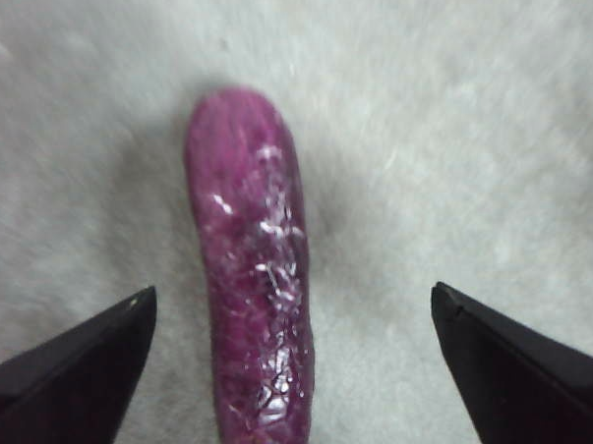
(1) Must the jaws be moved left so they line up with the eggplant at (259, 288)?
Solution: Yes
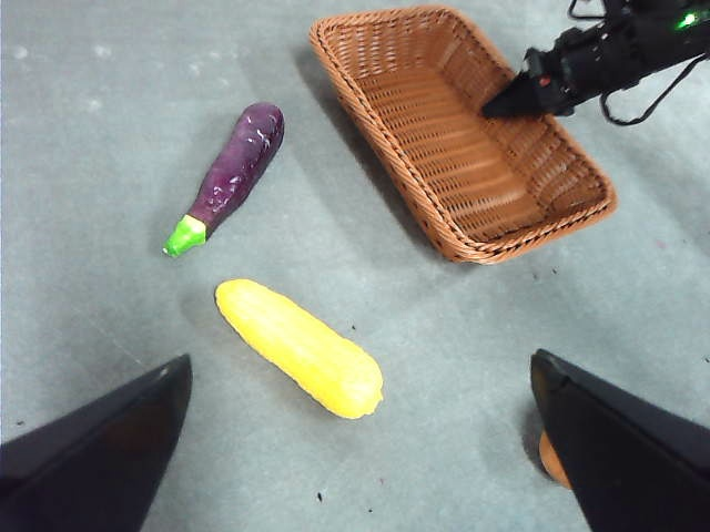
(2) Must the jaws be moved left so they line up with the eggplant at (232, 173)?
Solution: Yes
